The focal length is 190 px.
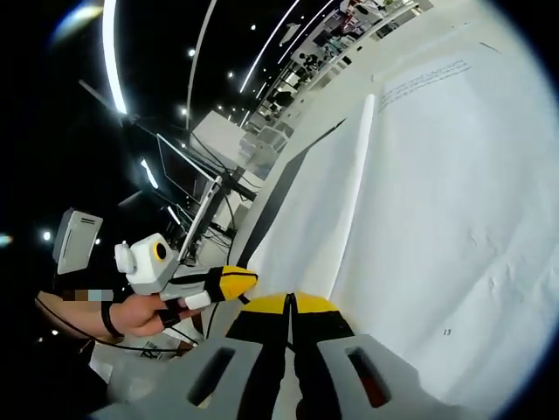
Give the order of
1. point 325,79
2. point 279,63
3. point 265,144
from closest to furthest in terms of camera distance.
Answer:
point 325,79 < point 265,144 < point 279,63

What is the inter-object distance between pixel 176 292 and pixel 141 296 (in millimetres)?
64

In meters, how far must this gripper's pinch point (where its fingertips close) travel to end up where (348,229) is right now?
0.06

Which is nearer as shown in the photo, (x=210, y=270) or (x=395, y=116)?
(x=395, y=116)

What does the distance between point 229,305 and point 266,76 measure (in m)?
5.60

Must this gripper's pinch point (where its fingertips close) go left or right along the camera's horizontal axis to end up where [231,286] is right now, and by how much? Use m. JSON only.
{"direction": "left", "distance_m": 0.073}

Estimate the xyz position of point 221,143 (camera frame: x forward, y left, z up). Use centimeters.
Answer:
(407.2, 158.1, 170.4)

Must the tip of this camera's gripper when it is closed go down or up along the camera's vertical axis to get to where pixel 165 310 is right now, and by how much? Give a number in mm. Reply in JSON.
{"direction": "down", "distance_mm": 76}

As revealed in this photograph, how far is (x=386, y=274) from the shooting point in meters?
0.08

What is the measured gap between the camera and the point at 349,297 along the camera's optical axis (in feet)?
0.30

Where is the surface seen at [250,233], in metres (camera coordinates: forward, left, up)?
(0.399, 0.079, -0.042)

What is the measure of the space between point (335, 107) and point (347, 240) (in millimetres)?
387

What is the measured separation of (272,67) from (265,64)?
0.21 m

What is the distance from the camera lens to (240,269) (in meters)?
0.24

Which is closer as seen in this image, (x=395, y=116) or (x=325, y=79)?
(x=395, y=116)

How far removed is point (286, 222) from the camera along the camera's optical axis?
0.25 metres

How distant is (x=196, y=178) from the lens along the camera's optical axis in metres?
0.53

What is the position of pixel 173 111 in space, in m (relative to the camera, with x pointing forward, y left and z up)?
(2.923, 2.393, 2.168)

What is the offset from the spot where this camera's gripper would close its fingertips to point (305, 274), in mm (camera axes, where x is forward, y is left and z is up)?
(17, -11, 13)

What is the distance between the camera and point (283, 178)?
1.336 feet

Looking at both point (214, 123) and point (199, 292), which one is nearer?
point (199, 292)

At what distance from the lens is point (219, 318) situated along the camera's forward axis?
277 millimetres

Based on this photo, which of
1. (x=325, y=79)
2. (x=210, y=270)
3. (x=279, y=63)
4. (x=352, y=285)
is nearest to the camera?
(x=352, y=285)

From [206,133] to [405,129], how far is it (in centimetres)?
483.9

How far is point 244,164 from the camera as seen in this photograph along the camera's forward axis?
13.617ft

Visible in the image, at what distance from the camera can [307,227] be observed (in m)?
0.19

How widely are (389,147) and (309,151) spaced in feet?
0.78
